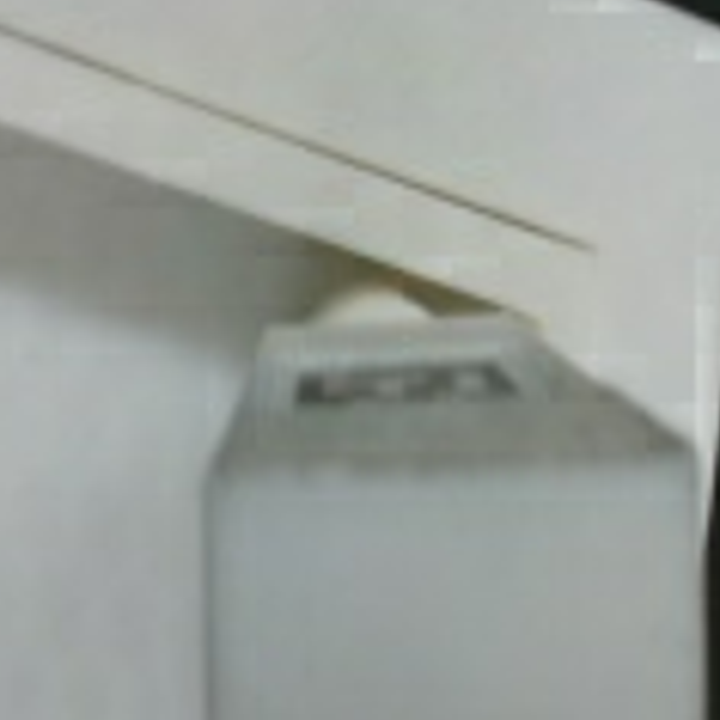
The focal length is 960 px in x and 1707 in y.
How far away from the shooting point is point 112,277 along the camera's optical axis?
0.503 ft

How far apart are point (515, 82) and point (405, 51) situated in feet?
0.050

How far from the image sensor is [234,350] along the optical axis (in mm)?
156

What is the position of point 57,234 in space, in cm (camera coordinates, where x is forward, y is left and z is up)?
(15.2, 4.8, 1.1)

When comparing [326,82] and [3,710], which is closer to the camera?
[326,82]

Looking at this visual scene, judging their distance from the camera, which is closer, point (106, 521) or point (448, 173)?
point (448, 173)

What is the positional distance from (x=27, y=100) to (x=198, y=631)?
2.26 inches

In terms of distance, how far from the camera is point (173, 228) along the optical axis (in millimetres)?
154

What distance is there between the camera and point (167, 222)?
153mm

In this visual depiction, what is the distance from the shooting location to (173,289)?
154mm

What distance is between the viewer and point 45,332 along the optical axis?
0.153m

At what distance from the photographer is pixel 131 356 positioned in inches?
6.08

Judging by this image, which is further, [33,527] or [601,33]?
[33,527]

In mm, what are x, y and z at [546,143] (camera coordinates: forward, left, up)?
(131, -25, 17)

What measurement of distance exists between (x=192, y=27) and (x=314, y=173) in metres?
0.019

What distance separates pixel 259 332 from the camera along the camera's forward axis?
6.12 inches

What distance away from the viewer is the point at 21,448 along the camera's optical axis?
6.06 inches

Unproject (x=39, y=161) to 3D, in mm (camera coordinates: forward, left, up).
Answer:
(151, 50, 18)

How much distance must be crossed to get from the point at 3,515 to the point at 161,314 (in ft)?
0.101

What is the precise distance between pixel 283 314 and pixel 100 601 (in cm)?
3.9

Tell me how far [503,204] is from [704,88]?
0.029 metres
